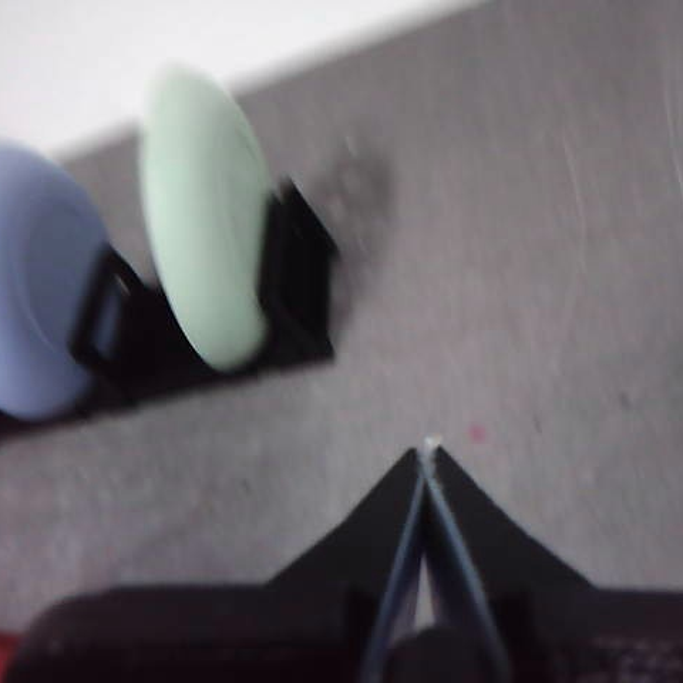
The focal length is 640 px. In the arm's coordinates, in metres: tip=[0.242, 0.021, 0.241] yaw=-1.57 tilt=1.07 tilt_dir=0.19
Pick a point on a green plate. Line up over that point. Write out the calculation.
Green plate: at (204, 164)
Spot straight below the gripper: (573, 681)
Gap right in the picture ~ -0.148 m
Gap up in the picture ~ 0.229 m
Picture right, in the arm's axes = (cos(yaw), sin(yaw)) = (cos(-1.57), sin(-1.57)) = (0.001, -1.000)
Picture up, in the arm's axes = (-sin(yaw), cos(yaw)) = (1.000, 0.001)
Move = gap right * picture right + gap up * picture up = -0.148 * (0.001, -1.000) + 0.229 * (1.000, 0.001) = (0.229, 0.148) m
Goal = tip + move = (0.242, 0.021) + (0.229, 0.148) = (0.471, 0.169) m
Distance to move = sqrt(0.229**2 + 0.148**2) = 0.273 m
Lined up before the move (within 0.02 m)? 0.273 >= 0.02, so no
